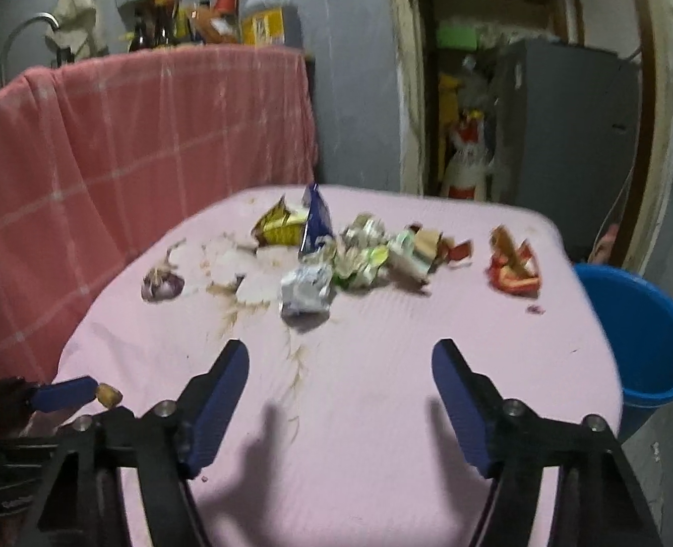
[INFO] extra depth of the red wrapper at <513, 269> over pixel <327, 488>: 0.087m
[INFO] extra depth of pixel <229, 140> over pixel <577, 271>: 0.076m
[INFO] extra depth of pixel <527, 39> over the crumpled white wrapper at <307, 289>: 0.449m
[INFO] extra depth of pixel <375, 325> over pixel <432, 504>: 0.087m
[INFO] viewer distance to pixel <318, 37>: 0.593m
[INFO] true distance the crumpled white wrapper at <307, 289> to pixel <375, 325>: 0.047m
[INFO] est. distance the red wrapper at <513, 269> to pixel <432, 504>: 0.167m
